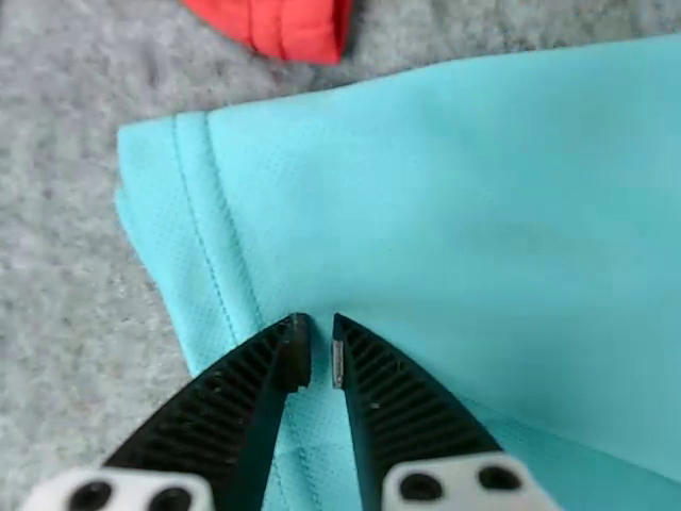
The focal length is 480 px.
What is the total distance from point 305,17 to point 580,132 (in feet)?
0.217

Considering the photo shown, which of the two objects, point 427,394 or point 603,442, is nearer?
point 427,394

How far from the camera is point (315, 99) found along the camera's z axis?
111mm

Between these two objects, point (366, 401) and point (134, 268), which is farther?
point (134, 268)

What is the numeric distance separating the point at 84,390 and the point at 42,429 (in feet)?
0.055

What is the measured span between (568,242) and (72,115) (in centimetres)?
12.1

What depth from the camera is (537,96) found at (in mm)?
109

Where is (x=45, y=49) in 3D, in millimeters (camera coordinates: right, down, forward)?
(-65, -46, 111)

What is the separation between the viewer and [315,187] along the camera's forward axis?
4.53 inches

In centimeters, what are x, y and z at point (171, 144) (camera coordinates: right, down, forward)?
(-3.6, -2.4, 11.3)

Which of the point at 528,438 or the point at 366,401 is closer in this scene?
the point at 366,401

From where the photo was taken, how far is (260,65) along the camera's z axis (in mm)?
112

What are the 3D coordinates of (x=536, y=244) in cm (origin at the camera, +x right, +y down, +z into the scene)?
(5.0, -0.1, 11.7)

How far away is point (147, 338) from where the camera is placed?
12.3 centimetres

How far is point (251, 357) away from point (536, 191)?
0.076 meters

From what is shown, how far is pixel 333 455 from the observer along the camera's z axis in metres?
0.126

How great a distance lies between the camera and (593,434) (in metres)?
0.124

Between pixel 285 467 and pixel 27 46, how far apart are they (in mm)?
120

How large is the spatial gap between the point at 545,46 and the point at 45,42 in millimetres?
114

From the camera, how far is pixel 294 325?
0.117m

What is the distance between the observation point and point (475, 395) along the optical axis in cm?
12.5
